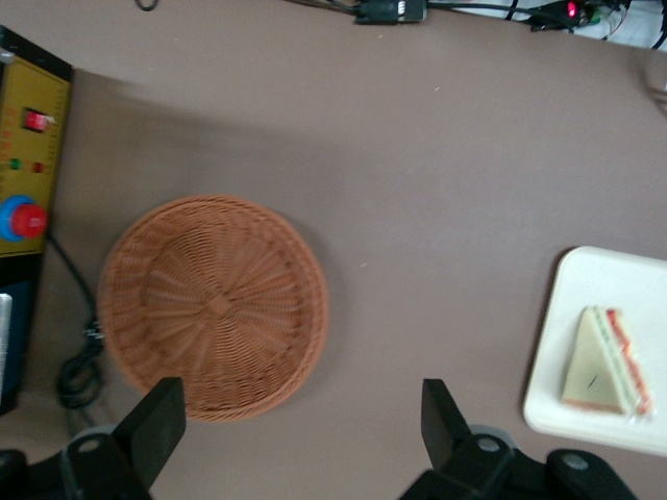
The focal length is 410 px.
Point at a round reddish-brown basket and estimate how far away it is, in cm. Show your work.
Position in the image: (214, 301)
Endpoints: (113, 249), (316, 361)
Span in the image = √((316 − 113)² + (361 − 249)²) = 232 px
Real span ≈ 29.2 cm
Distance = focal length × real span / span in the image = 410 × 29.2 / 232 = 51.6 cm
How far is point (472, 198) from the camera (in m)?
0.549
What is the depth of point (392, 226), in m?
0.554
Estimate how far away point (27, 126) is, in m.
0.472
